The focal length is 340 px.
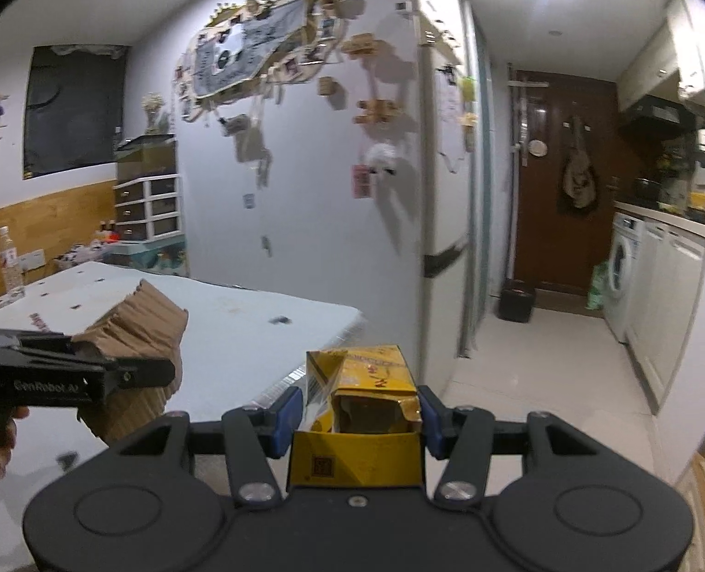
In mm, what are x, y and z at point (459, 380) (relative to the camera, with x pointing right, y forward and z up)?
(524, 1581, -458)

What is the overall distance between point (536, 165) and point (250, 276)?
239.0 cm

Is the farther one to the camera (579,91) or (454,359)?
(579,91)

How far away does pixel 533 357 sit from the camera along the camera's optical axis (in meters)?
1.736

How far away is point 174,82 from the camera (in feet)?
4.209

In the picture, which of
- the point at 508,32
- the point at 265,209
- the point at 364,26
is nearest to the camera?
the point at 364,26

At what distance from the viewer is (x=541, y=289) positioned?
2673 millimetres

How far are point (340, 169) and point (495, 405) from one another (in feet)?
3.844

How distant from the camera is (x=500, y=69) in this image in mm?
2092

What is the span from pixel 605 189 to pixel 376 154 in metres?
2.424

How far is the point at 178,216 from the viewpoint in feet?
4.779

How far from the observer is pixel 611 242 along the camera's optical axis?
224.9cm

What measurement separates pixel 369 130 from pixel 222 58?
767 mm

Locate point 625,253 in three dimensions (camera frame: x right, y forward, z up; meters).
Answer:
(1.783, 1.717, 0.252)

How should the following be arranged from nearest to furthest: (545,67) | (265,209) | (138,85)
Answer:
(265,209) → (138,85) → (545,67)

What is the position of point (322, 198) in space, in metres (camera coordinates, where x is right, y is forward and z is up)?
(-0.098, 1.089, 0.286)

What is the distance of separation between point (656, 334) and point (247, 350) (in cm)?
184.3

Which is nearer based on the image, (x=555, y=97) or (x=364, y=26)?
(x=364, y=26)

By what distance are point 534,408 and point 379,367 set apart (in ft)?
4.948

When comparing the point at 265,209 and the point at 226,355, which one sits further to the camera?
the point at 265,209

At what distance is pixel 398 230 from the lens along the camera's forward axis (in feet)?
3.273

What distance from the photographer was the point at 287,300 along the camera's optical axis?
1.831 feet

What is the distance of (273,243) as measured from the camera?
1.246 meters
